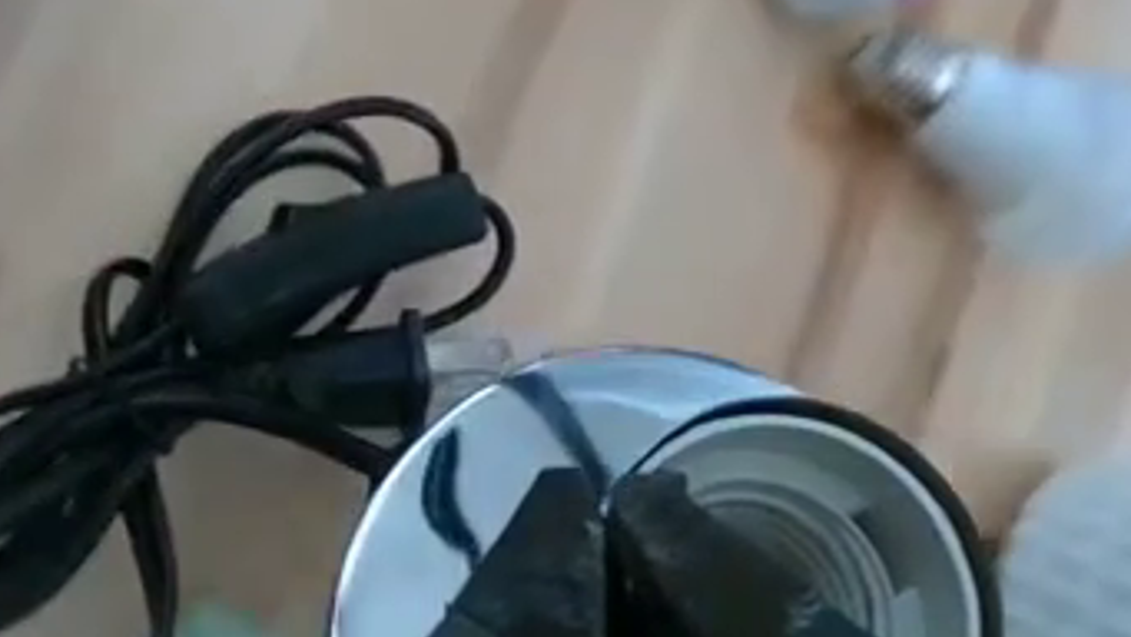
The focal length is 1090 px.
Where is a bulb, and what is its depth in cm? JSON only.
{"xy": [1049, 141], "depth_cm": 29.8}
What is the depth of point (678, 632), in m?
0.07
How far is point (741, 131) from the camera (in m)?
0.30
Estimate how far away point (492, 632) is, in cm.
7.1
